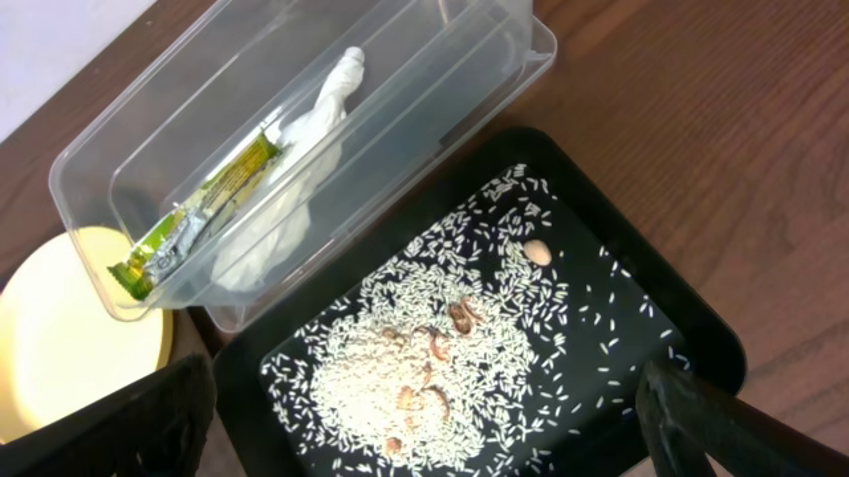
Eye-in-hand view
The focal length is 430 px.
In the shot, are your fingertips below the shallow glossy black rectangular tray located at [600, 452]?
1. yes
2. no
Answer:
2
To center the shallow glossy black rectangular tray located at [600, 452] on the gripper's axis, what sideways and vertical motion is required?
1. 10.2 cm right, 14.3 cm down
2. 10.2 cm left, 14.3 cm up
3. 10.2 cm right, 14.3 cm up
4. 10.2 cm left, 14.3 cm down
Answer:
1
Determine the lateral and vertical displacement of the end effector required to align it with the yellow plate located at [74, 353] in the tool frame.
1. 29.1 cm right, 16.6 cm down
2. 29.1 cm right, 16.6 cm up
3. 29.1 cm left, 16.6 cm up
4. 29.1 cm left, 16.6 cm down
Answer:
4
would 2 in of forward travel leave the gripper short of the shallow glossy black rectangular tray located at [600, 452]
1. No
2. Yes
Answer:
2
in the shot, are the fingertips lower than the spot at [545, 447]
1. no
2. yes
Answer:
1
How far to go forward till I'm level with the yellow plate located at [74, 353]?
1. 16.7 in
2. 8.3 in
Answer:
2
